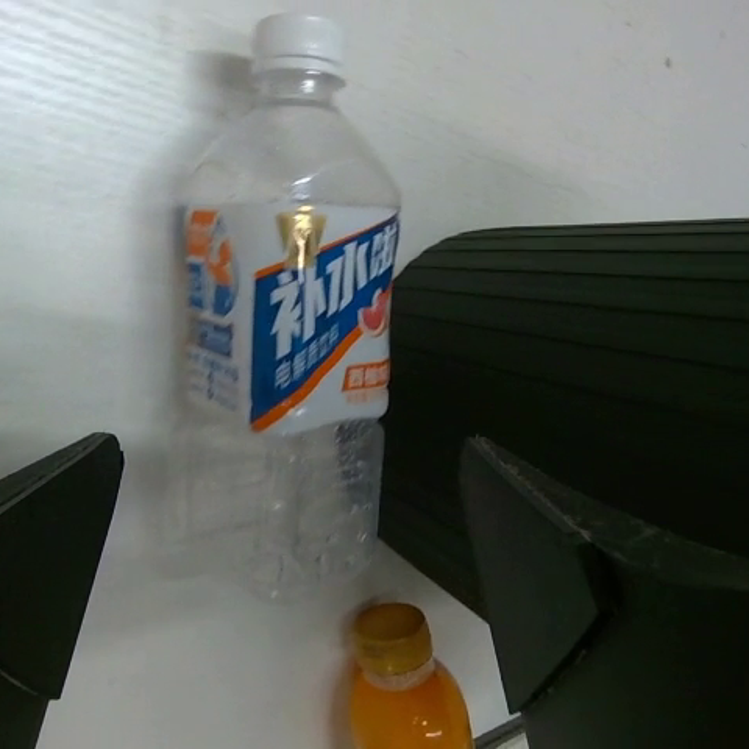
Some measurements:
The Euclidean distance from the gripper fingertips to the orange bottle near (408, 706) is 221 mm.
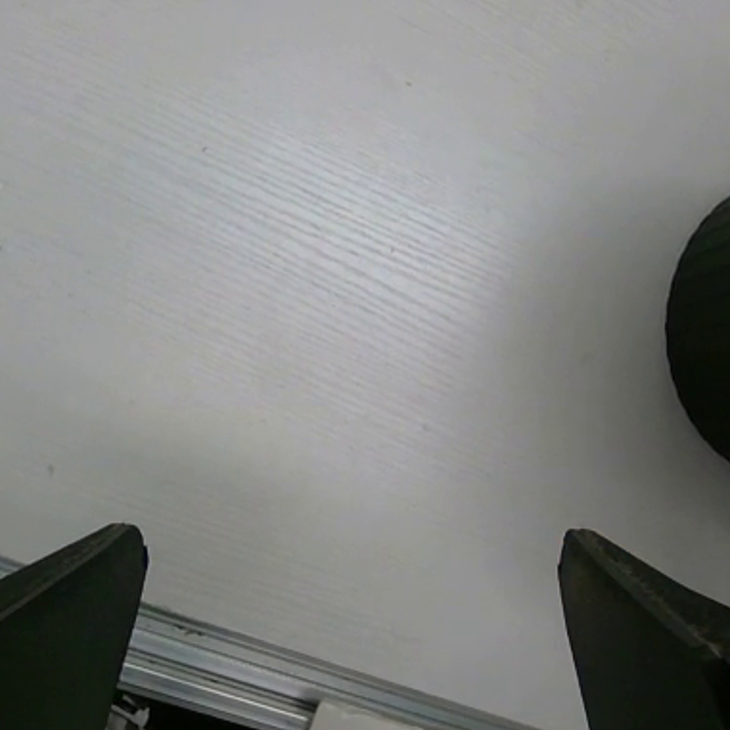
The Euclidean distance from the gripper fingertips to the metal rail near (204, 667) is 257 mm.
